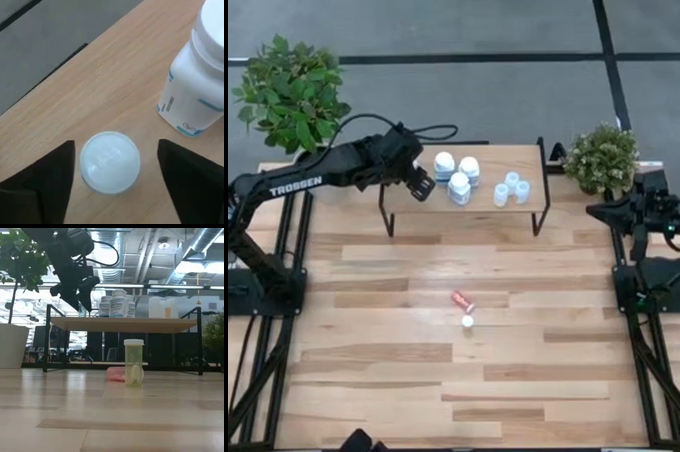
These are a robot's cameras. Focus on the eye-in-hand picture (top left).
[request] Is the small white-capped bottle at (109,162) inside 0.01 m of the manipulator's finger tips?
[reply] nope
